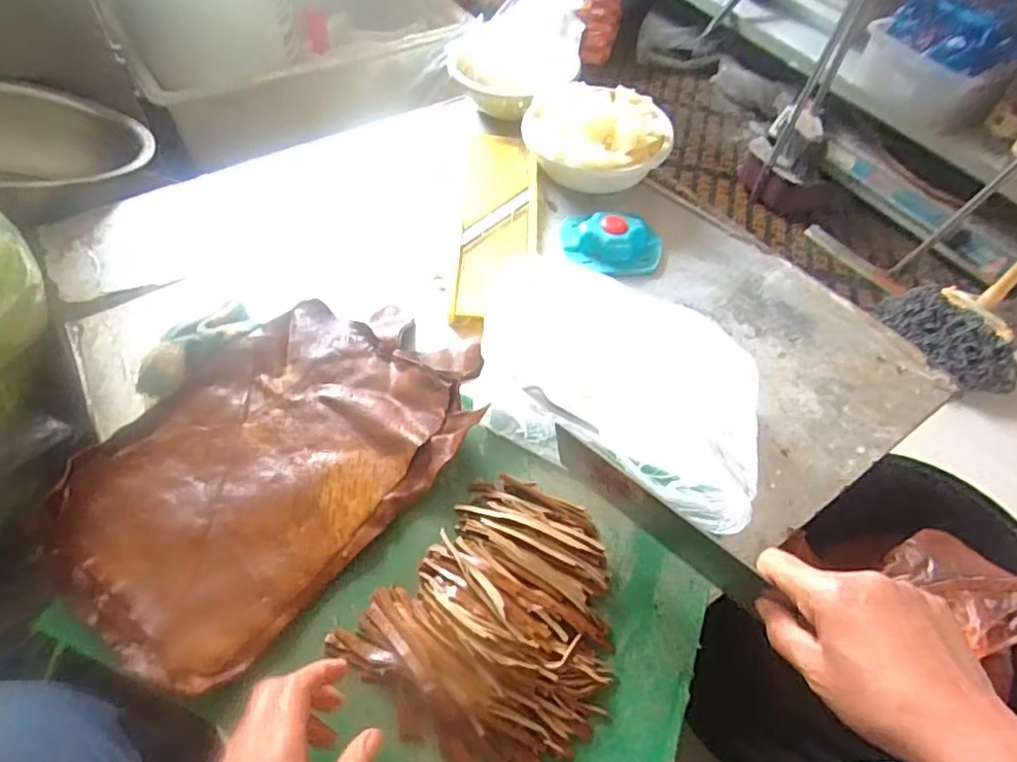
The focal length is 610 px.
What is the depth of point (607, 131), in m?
0.79
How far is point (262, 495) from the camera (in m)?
0.53
